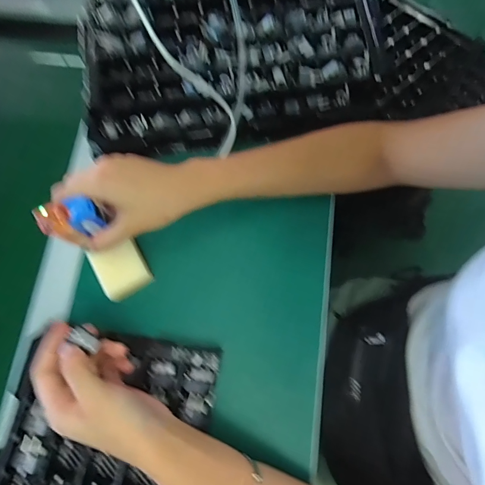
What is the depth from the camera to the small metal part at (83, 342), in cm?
30.5
